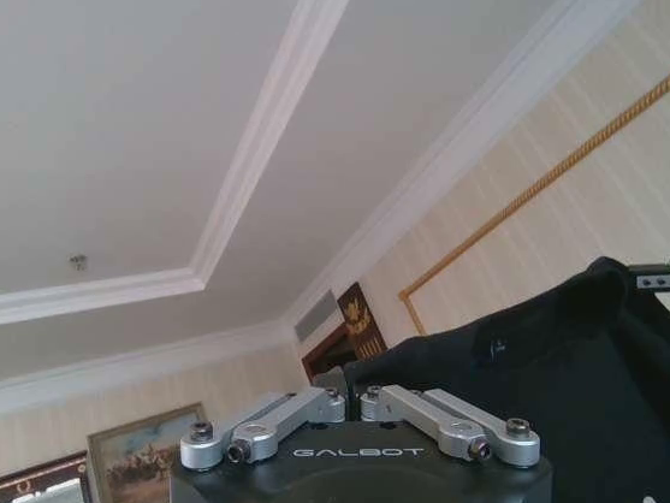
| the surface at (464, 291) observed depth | 99.1 in. |
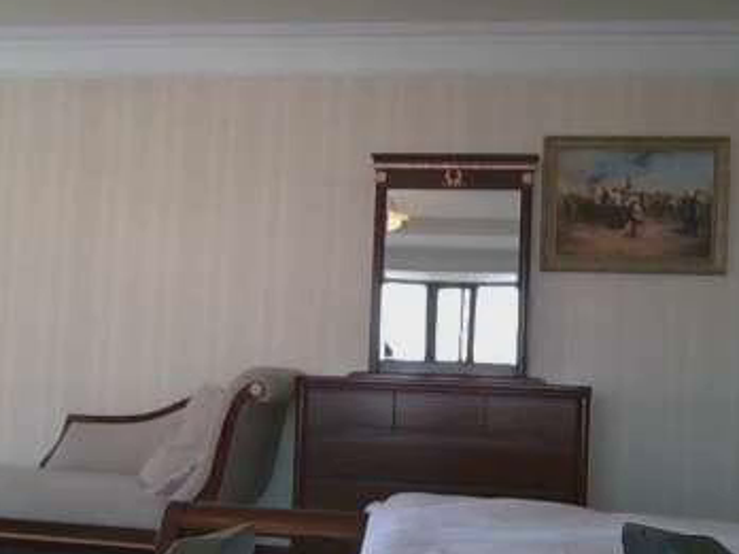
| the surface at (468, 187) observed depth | 146.8 in. |
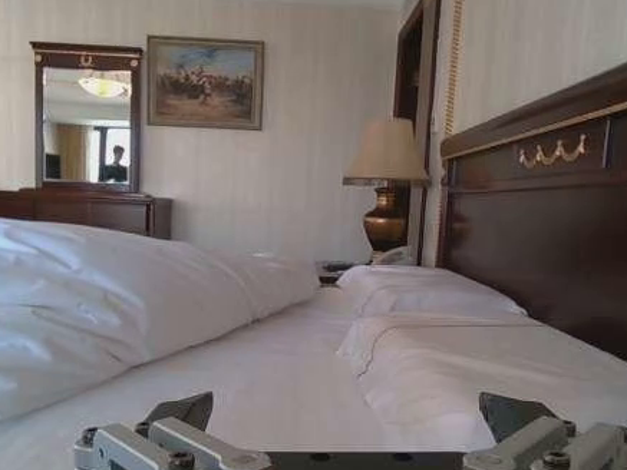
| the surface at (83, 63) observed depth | 152.3 in. |
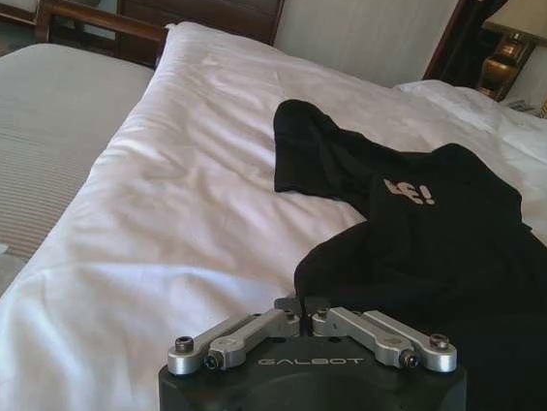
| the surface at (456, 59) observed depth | 135.3 in. |
